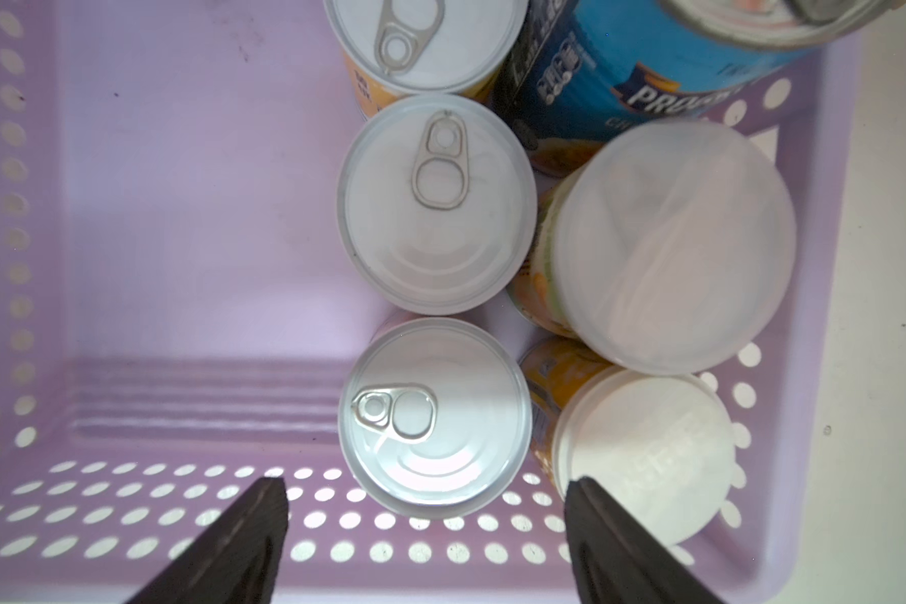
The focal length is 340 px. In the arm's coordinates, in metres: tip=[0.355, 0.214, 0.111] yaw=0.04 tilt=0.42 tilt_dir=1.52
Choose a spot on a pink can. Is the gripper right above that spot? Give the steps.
Pink can: pixel (434, 417)
Spot straight below the gripper: (430, 433)
Offset right in the picture ≈ 0.001 m
Offset up in the picture ≈ 0.007 m
Picture right, in the arm's axes = (cos(yaw), sin(yaw)) = (cos(0.04), sin(0.04)) = (0.999, 0.040)
Picture up, in the arm's axes = (-sin(yaw), cos(yaw)) = (-0.040, 0.999)
Move = offset right * picture right + offset up * picture up = 0.001 * (0.999, 0.040) + 0.007 * (-0.040, 0.999) = (0.001, 0.007) m
New position = tip + move = (0.355, 0.214) + (0.001, 0.007) = (0.356, 0.221) m
Length of the move = sqrt(0.001^2 + 0.007^2) = 0.007 m
Lined up (within 0.02 m)? 0.007 < 0.02, so yes
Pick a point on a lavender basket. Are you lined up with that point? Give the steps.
Lavender basket: pixel (119, 532)
Spot straight below the gripper: (430, 433)
Offset right in the picture ≈ -0.121 m
Offset up in the picture ≈ -0.035 m
Picture right, in the arm's axes = (cos(yaw), sin(yaw)) = (cos(0.04), sin(0.04)) = (0.999, 0.040)
Picture up, in the arm's axes = (-sin(yaw), cos(yaw)) = (-0.040, 0.999)
Move = offset right * picture right + offset up * picture up = -0.121 * (0.999, 0.040) + (-0.035) * (-0.040, 0.999) = (-0.119, -0.040) m
New position = tip + move = (0.355, 0.214) + (-0.119, -0.040) = (0.236, 0.174) m
Length of the move = sqrt((-0.119)^2 + (-0.040)^2) = 0.126 m
Lined up (within 0.02 m)? 0.126 >= 0.02, so no
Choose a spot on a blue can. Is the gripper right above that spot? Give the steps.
Blue can: pixel (647, 57)
Spot straight below the gripper: (430, 433)
Offset right in the picture ≈ 0.059 m
Offset up in the picture ≈ 0.114 m
Picture right, in the arm's axes = (cos(yaw), sin(yaw)) = (cos(0.04), sin(0.04)) = (0.999, 0.040)
Picture up, in the arm's axes = (-sin(yaw), cos(yaw)) = (-0.040, 0.999)
Move = offset right * picture right + offset up * picture up = 0.059 * (0.999, 0.040) + 0.114 * (-0.040, 0.999) = (0.054, 0.116) m
New position = tip + move = (0.355, 0.214) + (0.054, 0.116) = (0.409, 0.330) m
Length of the move = sqrt(0.054^2 + 0.116^2) = 0.128 m
Lined up (within 0.02 m)? 0.128 >= 0.02, so no
